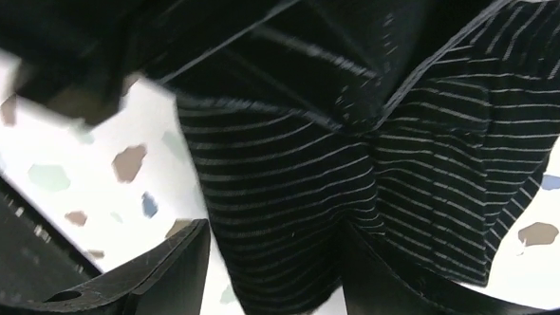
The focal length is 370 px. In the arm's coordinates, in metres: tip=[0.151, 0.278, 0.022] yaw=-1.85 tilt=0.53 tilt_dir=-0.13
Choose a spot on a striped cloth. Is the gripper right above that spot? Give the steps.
Striped cloth: pixel (436, 185)
Going straight down, the gripper lands at: (270, 227)
Error right in the image ≈ 0.059 m
Error up in the image ≈ 0.022 m
Image right, in the arm's axes = (cos(yaw), sin(yaw)) = (cos(-1.85), sin(-1.85)) = (-0.276, -0.961)
Image up, in the arm's axes = (-sin(yaw), cos(yaw)) = (0.961, -0.276)
Move = error right * image right + error up * image up = 0.059 * (-0.276, -0.961) + 0.022 * (0.961, -0.276) = (0.005, -0.063) m
Target = tip + move = (0.151, 0.278) + (0.005, -0.063) = (0.156, 0.215) m
Distance to move = sqrt(0.005^2 + (-0.063)^2) = 0.063 m
Lined up (within 0.02 m)? 0.063 >= 0.02, so no
